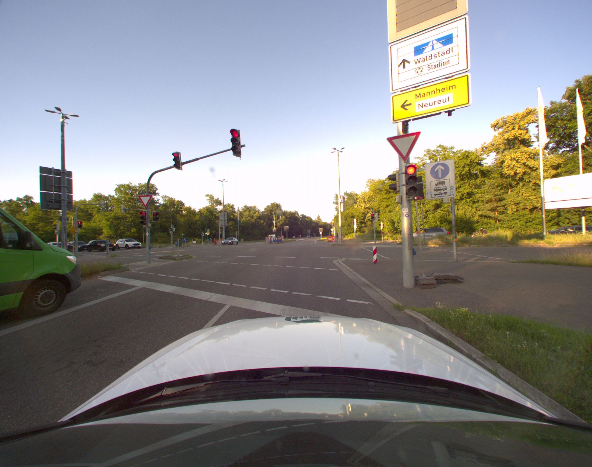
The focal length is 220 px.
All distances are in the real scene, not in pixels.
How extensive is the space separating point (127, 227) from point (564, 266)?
81.3 meters

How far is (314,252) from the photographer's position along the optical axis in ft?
54.7

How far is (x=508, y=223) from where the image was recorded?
33.4 m

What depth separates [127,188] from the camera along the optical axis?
2592 inches

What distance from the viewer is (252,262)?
11.8m

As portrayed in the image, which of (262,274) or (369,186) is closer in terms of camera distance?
(262,274)

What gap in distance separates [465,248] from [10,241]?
65.5 ft

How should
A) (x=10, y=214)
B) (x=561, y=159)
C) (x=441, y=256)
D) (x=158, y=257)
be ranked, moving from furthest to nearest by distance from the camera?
(x=561, y=159) > (x=158, y=257) > (x=441, y=256) > (x=10, y=214)

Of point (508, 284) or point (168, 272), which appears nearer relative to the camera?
point (508, 284)

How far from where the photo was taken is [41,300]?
4.34m

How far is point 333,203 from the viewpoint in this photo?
261 ft

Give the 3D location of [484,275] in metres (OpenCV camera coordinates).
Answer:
(5.59, 1.30, 6.70)

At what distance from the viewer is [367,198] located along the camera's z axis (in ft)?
211

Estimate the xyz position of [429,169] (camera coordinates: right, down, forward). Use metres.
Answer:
(3.20, -1.55, 5.50)

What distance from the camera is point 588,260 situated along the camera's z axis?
7783 mm

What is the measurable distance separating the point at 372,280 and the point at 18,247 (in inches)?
311

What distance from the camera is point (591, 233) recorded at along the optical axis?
15.4 m

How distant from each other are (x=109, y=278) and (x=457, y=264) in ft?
44.4

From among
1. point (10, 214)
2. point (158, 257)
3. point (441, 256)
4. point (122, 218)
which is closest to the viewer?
point (10, 214)

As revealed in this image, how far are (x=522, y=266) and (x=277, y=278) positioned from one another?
28.7ft

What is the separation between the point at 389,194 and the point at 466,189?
14.7 m

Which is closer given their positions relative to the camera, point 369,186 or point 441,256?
point 441,256

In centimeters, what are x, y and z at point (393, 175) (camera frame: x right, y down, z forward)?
(262, -159, 624)
